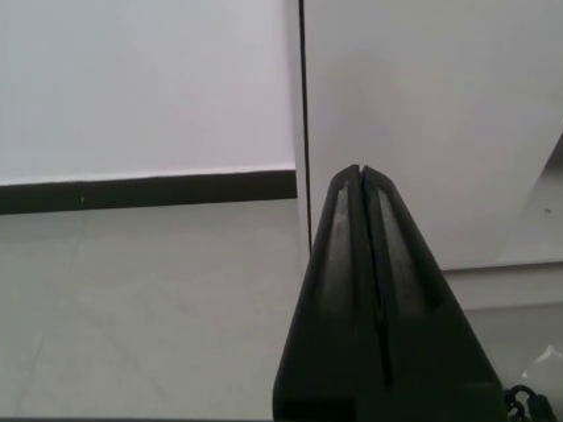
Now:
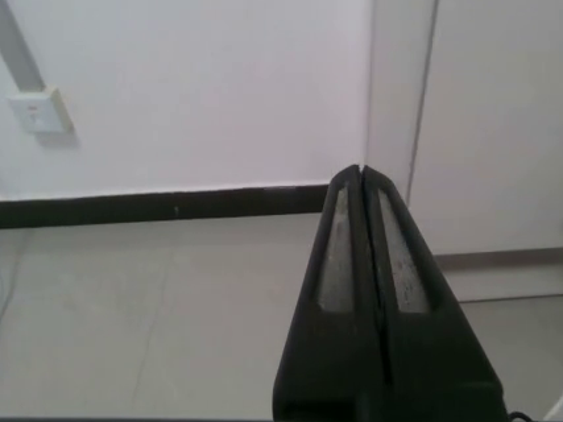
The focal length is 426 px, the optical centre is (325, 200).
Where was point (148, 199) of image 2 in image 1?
[43, 189]
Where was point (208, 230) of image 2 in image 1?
[117, 222]
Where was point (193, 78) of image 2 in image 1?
[65, 51]
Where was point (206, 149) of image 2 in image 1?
[100, 134]
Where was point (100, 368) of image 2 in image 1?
out of view
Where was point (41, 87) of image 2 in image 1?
out of view
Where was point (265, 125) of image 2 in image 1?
[166, 107]
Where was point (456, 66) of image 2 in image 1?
[336, 65]
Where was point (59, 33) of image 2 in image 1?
out of view
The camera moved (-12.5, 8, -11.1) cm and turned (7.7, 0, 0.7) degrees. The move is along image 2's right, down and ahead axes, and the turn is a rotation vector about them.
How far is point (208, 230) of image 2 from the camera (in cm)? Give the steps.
Match in image 1: (117, 222)
Lens distortion: small
Without the rotation = (117, 222) rotated by (-7.7, 0, -0.7) degrees = (114, 283)
Disparity in x = 114 - 208 = -94 px
Pixels from centre = 114 - 325 = -211 px
Depth = (focal length * move right - pixels from centre * move ahead) / disparity = (426 * (-12.5) - (-211) * (-11.1)) / (-94) = (-5325 - 2342.1) / (-94) = -7667.1 / (-94) = 81.6 cm
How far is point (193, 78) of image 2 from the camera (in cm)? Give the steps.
Match in image 1: (65, 51)
Lens distortion: too large to triangulate
Depth: about 66.3 cm
